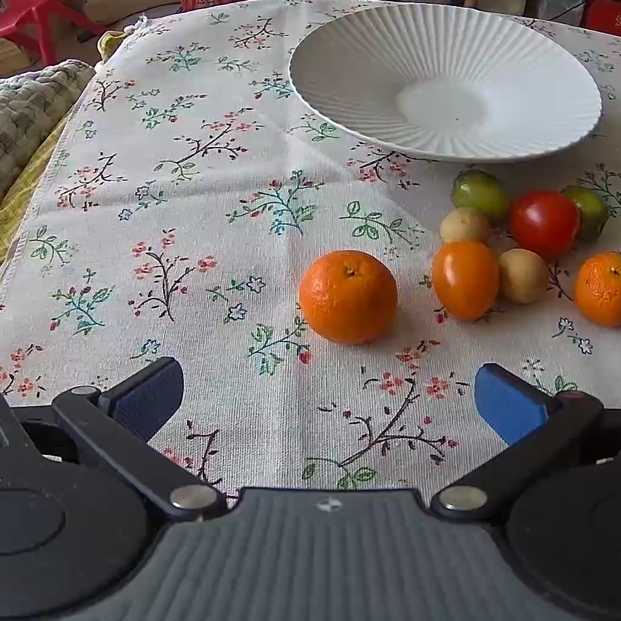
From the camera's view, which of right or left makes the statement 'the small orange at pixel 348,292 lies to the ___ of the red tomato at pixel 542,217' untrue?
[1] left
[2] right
2
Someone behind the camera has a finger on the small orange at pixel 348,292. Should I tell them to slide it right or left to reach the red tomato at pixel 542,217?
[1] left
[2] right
2
